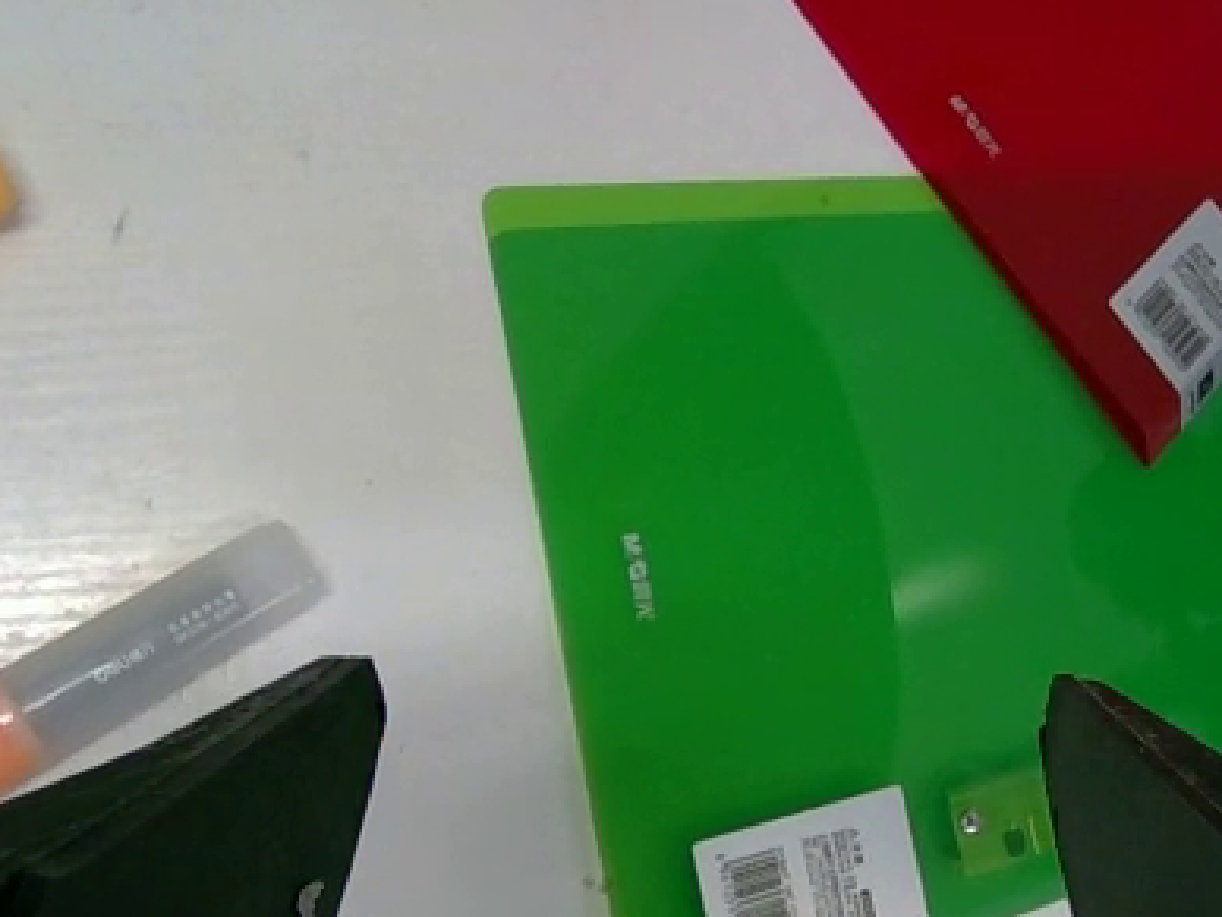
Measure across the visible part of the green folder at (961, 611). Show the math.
True size ≈ 24.2 cm
Edges: (880, 182), (1019, 912)
Size in the image = √((1019 - 880)² + (912 - 182)²) = 743 px
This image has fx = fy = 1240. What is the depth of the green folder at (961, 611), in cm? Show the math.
Depth = focal length · true size / size in the image = 1240 · 24.2 / 743 = 40.4 cm
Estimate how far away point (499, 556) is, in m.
0.341
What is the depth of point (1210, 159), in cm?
46.6
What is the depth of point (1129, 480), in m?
0.439
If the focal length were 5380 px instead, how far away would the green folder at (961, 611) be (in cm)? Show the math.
Depth = focal length · true size / size in the image = 5380 · 24.2 / 743 = 175.2 cm
